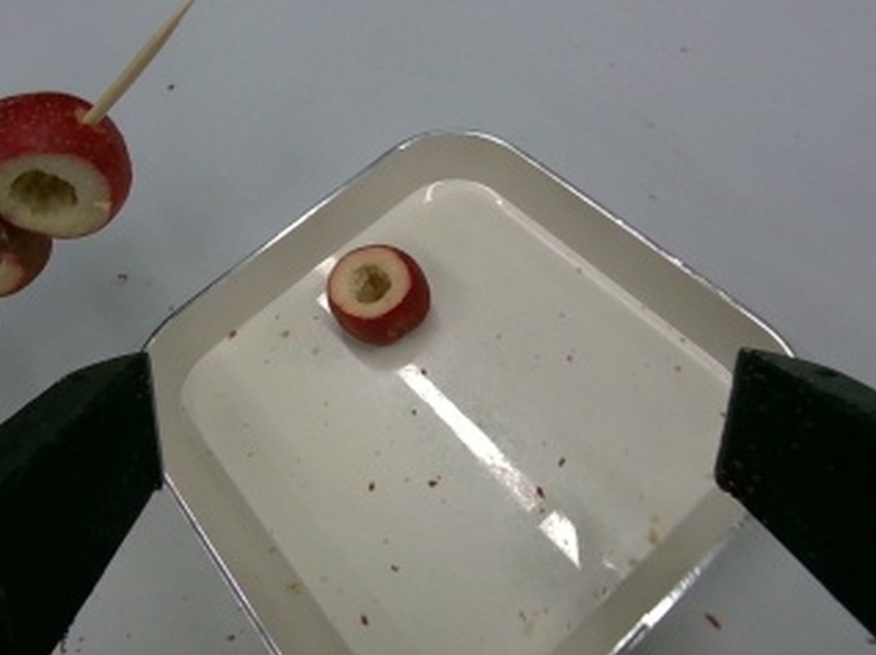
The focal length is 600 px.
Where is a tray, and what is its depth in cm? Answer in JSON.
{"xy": [450, 496], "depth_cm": 16.7}
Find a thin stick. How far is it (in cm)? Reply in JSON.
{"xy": [97, 114], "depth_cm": 12.6}
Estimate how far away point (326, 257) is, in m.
0.21
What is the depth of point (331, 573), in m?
0.16
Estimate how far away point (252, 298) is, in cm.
20.3
